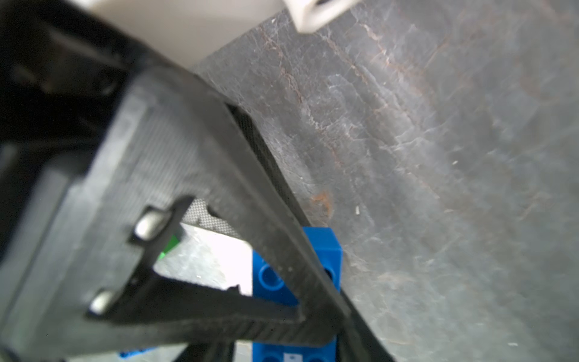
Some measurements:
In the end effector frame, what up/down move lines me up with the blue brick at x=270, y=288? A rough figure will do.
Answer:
3 cm up.
